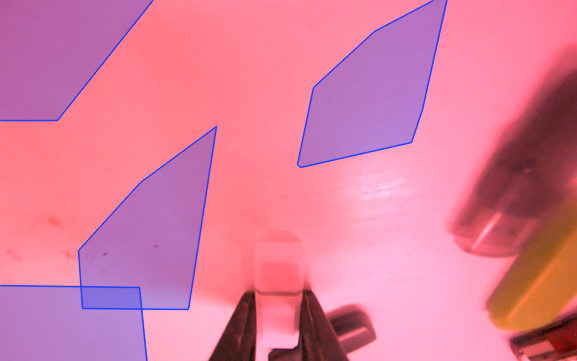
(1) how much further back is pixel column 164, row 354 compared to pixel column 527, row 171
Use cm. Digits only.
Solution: 5.4
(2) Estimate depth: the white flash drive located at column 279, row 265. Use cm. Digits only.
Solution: 8.5
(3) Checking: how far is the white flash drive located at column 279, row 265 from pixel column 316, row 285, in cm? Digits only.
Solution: 2.0
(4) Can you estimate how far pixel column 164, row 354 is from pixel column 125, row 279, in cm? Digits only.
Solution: 5.3
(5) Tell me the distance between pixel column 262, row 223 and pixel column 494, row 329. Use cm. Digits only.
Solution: 12.1
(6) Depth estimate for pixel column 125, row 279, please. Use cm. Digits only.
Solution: 8.9
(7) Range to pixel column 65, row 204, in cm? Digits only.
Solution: 7.2
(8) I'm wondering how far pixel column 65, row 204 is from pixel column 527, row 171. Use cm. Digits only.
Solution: 14.1
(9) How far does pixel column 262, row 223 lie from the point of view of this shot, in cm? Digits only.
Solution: 7.8
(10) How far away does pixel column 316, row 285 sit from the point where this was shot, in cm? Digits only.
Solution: 9.2
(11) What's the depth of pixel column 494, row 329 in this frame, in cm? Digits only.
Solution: 10.6
